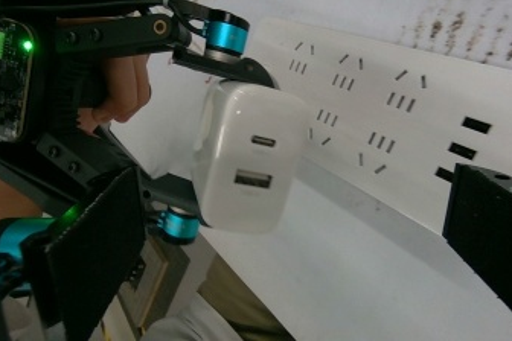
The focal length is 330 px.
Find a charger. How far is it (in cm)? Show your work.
Pixel: (244, 159)
Opposite edges: (231, 230), (264, 87)
Apparent size = √((264 − 231)² + (230 − 87)²) = 147 px
True size ≈ 4.6 cm
Depth = focal length × true size ÷ apparent size = 330 × 4.6 ÷ 147 = 10.3 cm
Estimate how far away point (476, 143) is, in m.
0.160
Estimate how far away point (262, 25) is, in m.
0.274
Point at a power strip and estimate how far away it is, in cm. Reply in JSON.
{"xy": [424, 105], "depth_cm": 17.9}
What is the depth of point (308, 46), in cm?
23.8
